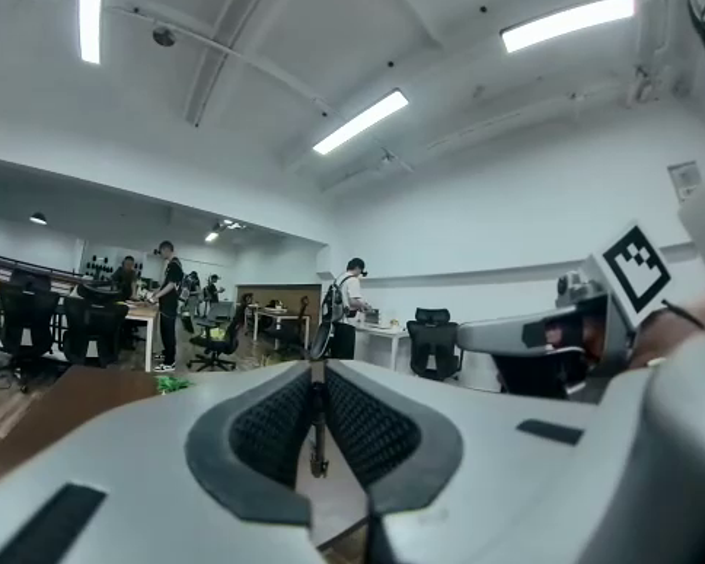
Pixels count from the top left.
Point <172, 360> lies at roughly 87.6 in from the camera.
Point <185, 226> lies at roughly 164.1 in from the camera.
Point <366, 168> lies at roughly 124.6 in from the camera.
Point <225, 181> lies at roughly 101.1 in from the camera.
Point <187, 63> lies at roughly 49.9 in from the camera.
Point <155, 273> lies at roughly 154.9 in from the camera.
